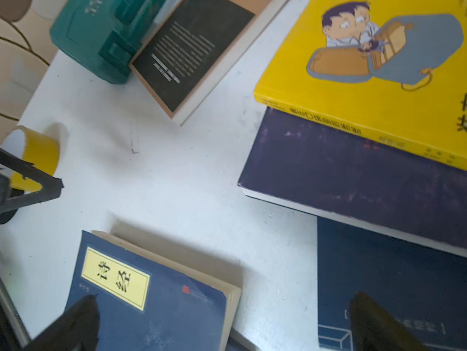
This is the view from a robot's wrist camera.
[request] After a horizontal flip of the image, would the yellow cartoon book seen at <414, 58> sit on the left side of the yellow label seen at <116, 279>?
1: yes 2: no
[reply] 1
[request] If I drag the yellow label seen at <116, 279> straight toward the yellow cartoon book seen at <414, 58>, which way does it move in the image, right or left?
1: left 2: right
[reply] 2
